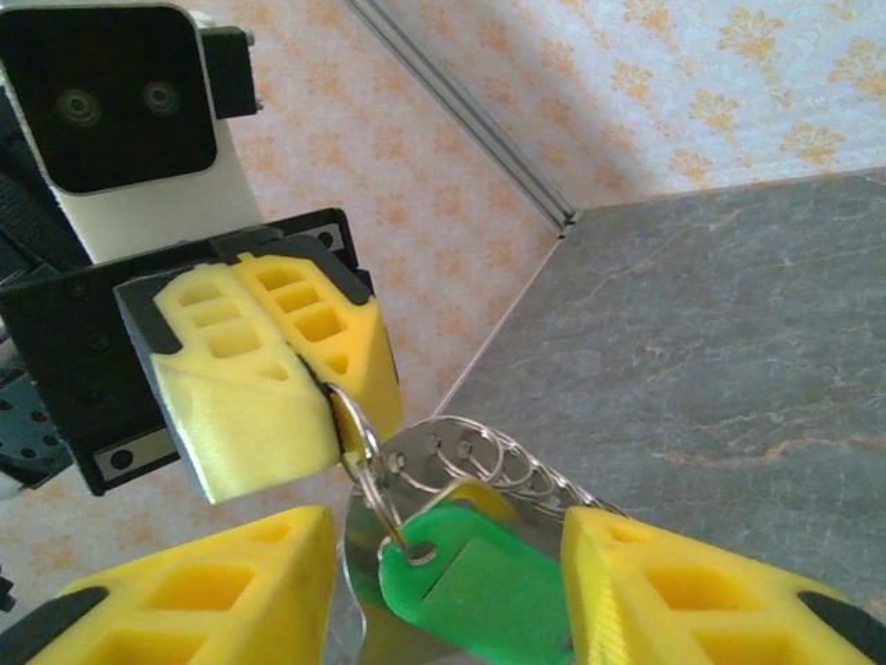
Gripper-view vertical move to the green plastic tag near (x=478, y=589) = down
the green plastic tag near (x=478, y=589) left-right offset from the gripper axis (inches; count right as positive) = 0.2
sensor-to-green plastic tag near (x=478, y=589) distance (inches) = 4.1
